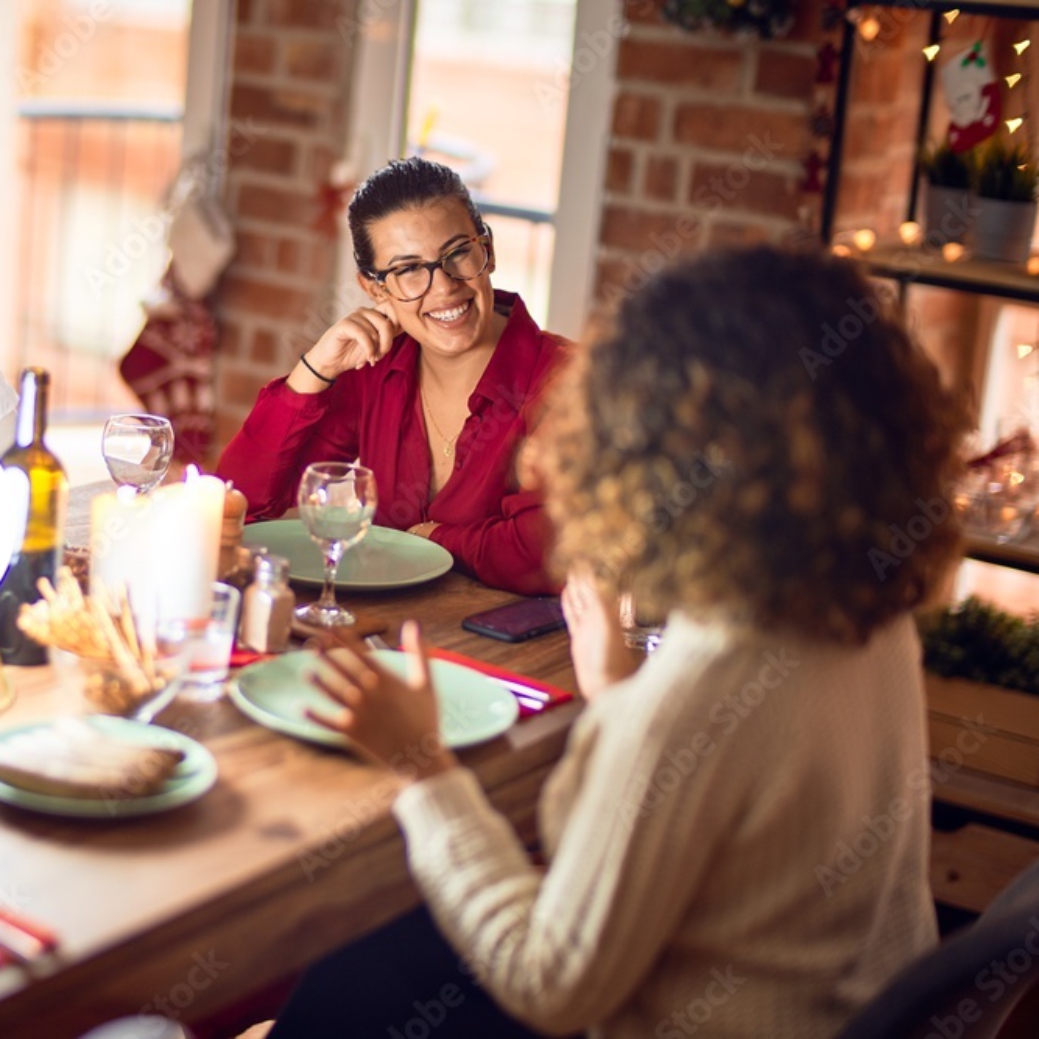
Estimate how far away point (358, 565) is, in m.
2.197
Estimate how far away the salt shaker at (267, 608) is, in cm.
186.6
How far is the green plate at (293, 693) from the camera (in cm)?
172.9
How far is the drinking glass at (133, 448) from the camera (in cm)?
209.6
